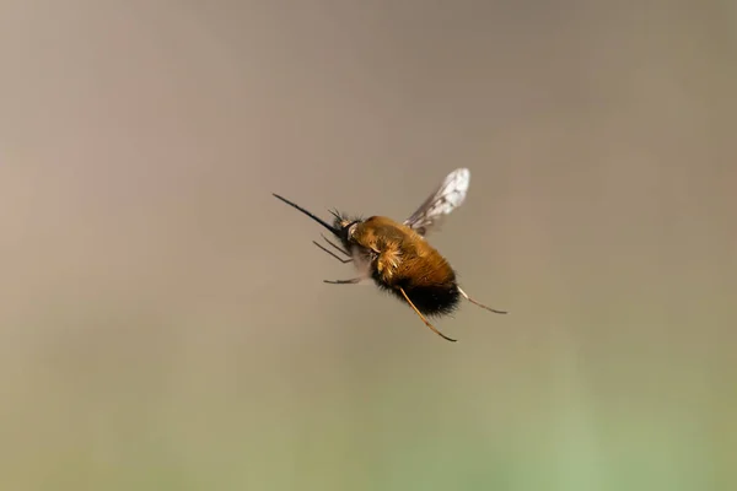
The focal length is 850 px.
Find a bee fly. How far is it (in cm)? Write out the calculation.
Pixel: (402, 252)
Edge pixels: (274, 195), (505, 313)
Apparent span = sqrt((505 - 274)^2 + (313 - 195)^2) = 259 px
True span: about 1.9 cm
Distance from the camera = focal length * true span / apparent span = 850 * 1.9 / 259 = 6.2 cm
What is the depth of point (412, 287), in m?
0.062
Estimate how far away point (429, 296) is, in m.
0.062
